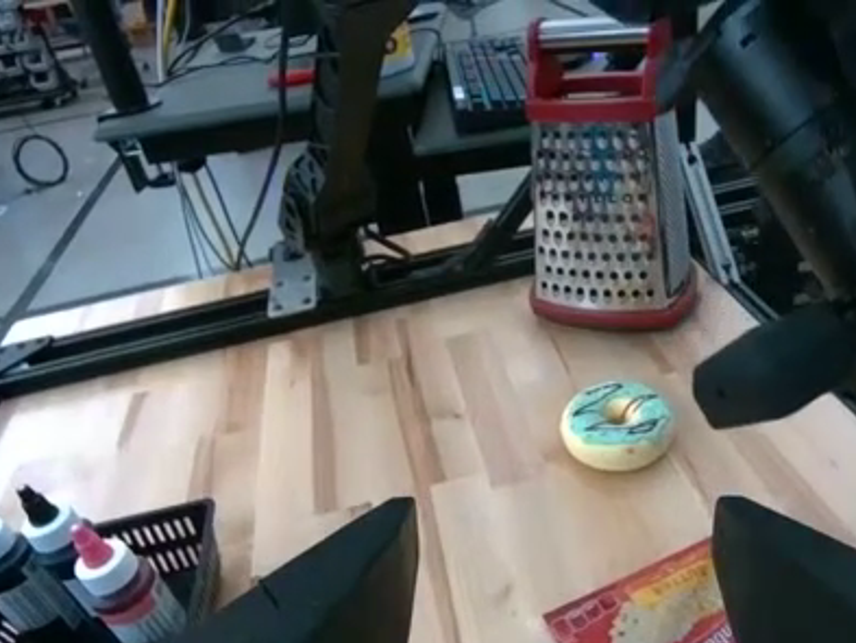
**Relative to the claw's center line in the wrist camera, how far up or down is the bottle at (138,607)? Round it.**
In the end effector frame, the vertical misalignment between the approach axis and the bottle at (138,607) is 18 centimeters down.

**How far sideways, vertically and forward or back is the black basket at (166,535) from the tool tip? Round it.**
For the jaws to reach the black basket at (166,535), they need to travel 24 centimeters to the left, 19 centimeters down and 31 centimeters forward.

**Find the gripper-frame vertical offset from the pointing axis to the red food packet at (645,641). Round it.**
The TCP, moving up or down in the tool frame to center on the red food packet at (645,641), needs to go 20 centimeters down.

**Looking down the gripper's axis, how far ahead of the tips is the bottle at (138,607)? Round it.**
Along the gripper's pointing direction, the bottle at (138,607) lies ahead of the fingertips by 23 centimeters.

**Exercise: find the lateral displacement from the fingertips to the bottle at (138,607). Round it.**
Lining my fingers up with the bottle at (138,607) takes a sideways move of 21 centimeters to the left.

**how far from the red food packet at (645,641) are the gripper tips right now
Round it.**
The straight-line distance between the gripper tips and the red food packet at (645,641) is 30 centimeters.

